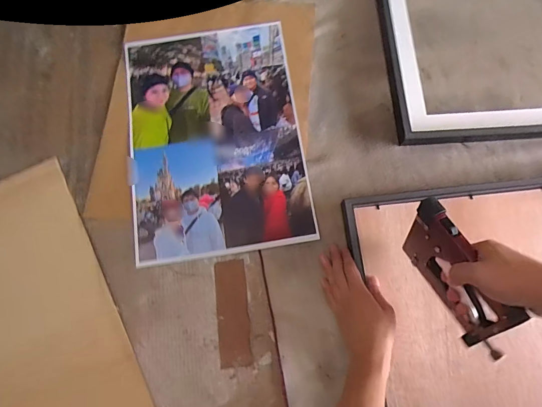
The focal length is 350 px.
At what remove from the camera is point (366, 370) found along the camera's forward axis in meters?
0.433

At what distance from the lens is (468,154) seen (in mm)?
601

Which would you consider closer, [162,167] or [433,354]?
[433,354]

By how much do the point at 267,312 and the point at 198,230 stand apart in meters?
0.173

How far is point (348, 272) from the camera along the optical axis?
52.6 cm

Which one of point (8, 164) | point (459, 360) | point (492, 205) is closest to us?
point (459, 360)

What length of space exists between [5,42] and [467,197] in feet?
2.973

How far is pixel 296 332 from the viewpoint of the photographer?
0.539 metres

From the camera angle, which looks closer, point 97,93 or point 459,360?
point 459,360

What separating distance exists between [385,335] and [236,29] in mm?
587

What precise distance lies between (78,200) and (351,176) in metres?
0.460

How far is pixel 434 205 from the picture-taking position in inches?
17.30

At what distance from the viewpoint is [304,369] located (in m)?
0.528

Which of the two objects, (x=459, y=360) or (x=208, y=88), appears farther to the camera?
(x=208, y=88)

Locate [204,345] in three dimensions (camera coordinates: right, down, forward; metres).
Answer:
(-0.102, 0.217, 0.539)

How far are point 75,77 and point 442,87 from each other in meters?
0.681

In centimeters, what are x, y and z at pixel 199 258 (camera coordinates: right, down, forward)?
(-11.6, 8.9, 56.9)

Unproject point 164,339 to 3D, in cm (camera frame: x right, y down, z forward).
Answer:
(-16.6, 21.0, 54.6)

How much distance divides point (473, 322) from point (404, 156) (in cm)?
28.1

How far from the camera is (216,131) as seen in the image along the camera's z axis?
0.628 m

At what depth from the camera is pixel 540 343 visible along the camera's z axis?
51.8 centimetres

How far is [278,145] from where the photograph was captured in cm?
61.1

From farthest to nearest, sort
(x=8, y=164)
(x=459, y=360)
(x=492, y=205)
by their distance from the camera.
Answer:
(x=8, y=164) → (x=492, y=205) → (x=459, y=360)
